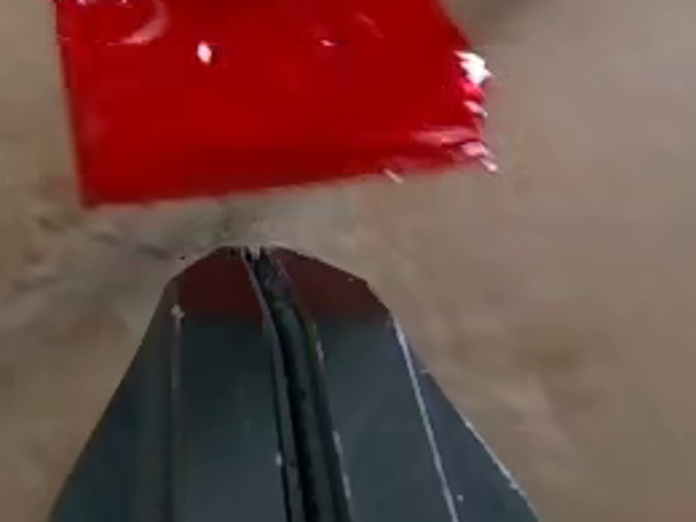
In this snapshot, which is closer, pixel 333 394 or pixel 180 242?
pixel 333 394

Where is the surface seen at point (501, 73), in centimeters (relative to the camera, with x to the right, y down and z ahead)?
(1.8, -2.2, 12.9)

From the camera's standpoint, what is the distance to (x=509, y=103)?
0.13 meters

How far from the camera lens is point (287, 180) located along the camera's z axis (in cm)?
11.6

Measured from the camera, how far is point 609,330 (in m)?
0.11

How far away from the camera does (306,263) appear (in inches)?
3.82

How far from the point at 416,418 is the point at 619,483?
39mm

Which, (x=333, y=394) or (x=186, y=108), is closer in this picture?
(x=333, y=394)

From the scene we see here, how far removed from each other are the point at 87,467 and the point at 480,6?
0.272ft

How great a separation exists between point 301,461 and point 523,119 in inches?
2.84

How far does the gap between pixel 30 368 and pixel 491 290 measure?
48 millimetres

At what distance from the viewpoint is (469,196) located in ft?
0.40

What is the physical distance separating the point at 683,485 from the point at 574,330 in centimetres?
1.7

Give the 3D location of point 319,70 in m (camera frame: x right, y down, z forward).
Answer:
(-0.003, -0.022, 0.123)

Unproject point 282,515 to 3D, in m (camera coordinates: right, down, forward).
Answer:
(-0.004, 0.014, 0.061)

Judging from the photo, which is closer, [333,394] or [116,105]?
[333,394]

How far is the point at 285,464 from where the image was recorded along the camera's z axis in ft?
0.21

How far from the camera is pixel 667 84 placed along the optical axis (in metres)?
0.13

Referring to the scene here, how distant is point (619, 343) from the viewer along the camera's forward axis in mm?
110

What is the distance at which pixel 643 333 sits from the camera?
111 mm

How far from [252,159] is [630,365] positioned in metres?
0.04
